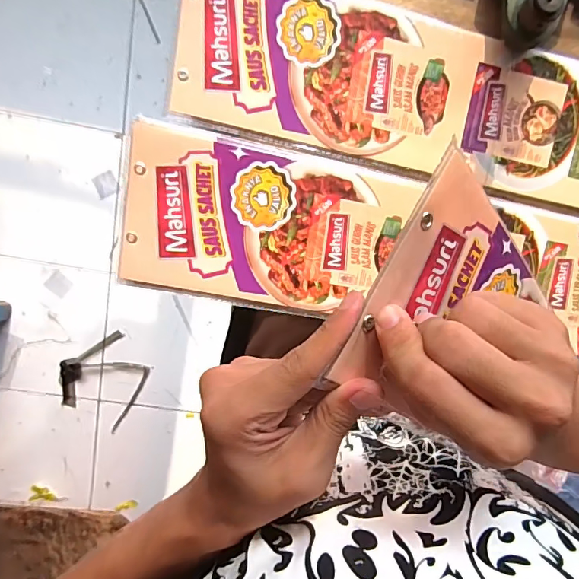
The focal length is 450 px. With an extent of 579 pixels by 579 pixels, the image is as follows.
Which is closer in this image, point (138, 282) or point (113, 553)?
point (113, 553)

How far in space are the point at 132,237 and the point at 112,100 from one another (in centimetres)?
91.1

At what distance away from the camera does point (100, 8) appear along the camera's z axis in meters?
1.185

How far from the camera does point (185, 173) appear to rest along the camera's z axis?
417mm

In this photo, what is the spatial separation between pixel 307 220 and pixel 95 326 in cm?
96.1

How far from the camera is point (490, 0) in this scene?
0.416 m

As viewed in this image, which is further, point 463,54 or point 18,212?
point 18,212

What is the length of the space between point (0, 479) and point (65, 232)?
667 millimetres

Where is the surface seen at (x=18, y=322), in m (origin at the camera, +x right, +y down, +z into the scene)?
(-0.647, 0.091, 1.258)

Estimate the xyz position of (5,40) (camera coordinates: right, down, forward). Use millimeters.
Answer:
(-621, -553, 1226)

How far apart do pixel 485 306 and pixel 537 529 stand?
137mm

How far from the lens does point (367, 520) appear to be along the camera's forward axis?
0.754 feet

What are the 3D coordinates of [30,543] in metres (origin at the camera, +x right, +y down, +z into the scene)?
(-0.662, 0.672, 1.273)

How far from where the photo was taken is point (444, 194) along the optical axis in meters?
0.220

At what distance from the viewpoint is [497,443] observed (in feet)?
0.529

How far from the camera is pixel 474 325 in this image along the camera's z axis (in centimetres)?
17.8

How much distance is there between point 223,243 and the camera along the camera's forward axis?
423 mm

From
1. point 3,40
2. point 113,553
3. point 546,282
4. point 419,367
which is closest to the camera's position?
point 419,367

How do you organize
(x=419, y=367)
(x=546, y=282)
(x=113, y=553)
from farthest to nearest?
(x=546, y=282), (x=113, y=553), (x=419, y=367)

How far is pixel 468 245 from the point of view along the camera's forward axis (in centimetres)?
24.3

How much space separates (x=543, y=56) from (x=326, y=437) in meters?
0.418

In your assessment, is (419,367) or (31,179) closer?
(419,367)

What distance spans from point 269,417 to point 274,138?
0.979ft
